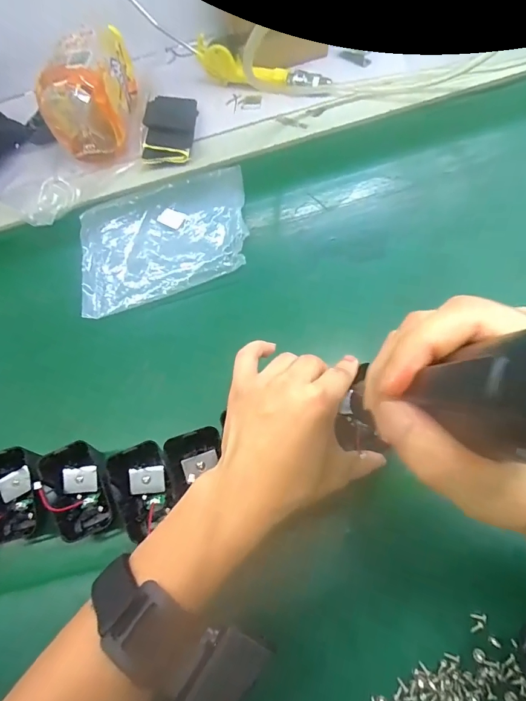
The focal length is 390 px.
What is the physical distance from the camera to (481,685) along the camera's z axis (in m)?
0.24

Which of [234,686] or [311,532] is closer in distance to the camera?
[234,686]

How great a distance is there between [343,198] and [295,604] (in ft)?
1.24

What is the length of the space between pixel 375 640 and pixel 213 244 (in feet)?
1.19

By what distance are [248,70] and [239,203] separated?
0.21 m

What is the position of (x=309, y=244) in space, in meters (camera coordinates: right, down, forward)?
(0.049, -0.112, 0.407)

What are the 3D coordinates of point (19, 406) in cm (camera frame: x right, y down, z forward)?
(-44.5, 10.2, 70.7)

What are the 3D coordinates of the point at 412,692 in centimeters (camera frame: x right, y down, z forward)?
(9.2, 21.1, 23.9)

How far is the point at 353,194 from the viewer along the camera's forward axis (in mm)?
420

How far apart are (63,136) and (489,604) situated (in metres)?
0.62

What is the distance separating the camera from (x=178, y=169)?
47.3 centimetres

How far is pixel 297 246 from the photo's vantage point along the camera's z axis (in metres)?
0.41

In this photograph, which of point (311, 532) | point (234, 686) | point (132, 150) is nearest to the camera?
point (234, 686)

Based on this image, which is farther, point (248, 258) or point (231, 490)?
point (248, 258)

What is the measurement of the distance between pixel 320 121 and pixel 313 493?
1.420ft

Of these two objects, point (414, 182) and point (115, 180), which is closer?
point (414, 182)

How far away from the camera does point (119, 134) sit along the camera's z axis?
1.551 feet

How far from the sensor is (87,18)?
2.275 feet

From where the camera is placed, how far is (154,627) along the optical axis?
19.5 centimetres

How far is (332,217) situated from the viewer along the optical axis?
1.350ft

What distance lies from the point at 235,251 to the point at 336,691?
0.36m

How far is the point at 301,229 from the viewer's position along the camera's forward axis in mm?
406

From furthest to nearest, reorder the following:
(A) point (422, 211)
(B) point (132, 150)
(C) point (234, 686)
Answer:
(B) point (132, 150)
(A) point (422, 211)
(C) point (234, 686)
